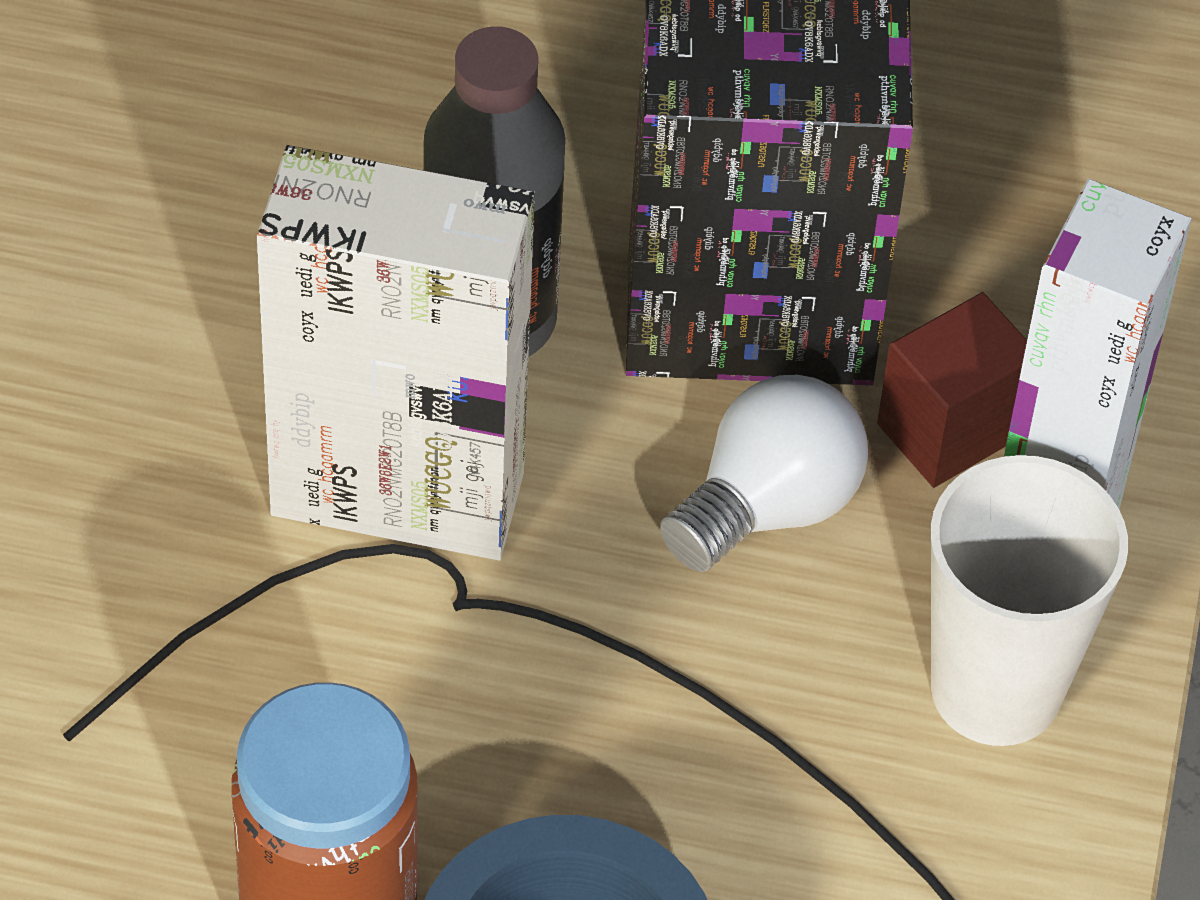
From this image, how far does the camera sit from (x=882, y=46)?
1.535m

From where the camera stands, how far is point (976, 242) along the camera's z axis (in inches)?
66.46

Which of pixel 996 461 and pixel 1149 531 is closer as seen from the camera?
pixel 996 461

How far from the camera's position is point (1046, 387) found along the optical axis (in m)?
1.494

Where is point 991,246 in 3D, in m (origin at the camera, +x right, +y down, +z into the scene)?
(0.155, -0.080, 1.687)

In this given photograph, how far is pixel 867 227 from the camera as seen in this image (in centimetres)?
156.4

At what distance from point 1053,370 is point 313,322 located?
25.9 centimetres

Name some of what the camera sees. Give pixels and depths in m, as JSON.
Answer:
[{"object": "block", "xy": [952, 389], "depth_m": 1.581}, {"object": "bulb", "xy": [771, 468], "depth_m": 1.567}]

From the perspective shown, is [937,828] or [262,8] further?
[262,8]

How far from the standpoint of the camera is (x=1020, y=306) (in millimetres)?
1671

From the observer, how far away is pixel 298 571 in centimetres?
158.6

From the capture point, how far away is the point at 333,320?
4.890 ft

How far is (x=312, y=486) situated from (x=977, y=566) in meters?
0.247

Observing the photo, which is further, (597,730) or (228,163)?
(228,163)

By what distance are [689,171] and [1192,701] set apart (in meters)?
1.051

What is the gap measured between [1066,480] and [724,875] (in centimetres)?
18.6

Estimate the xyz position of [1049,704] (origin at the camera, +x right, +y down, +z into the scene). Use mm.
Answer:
(162, 92, 1538)

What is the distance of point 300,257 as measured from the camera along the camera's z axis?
146.4 cm
